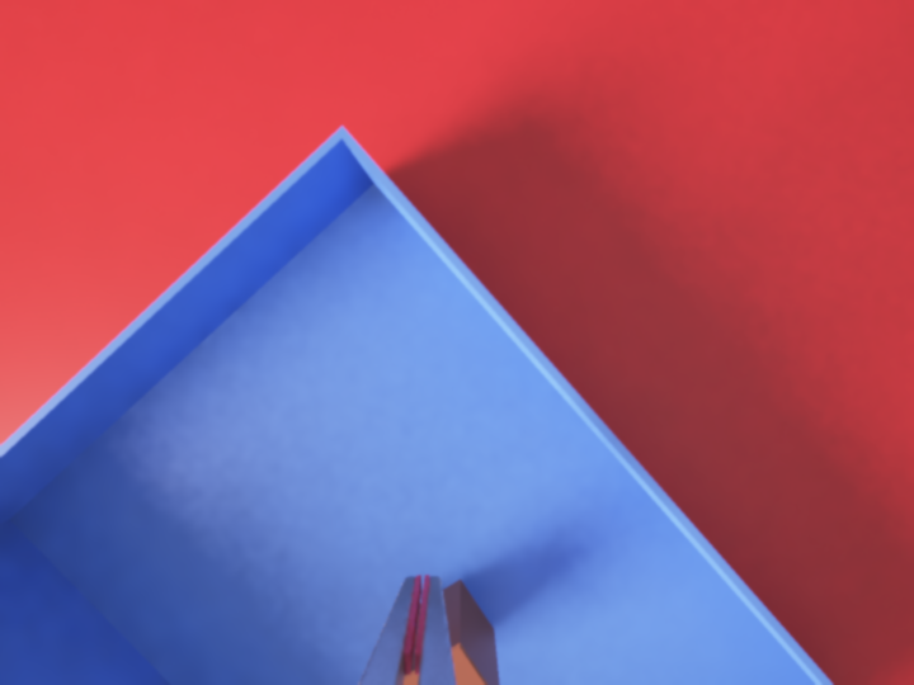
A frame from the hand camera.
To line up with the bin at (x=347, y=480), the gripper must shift left.
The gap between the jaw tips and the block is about 4.6 cm.
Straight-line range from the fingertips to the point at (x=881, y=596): 19.1 cm.
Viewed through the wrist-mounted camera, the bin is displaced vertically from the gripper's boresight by 0.9 cm up.
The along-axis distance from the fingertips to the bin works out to 5.8 cm.
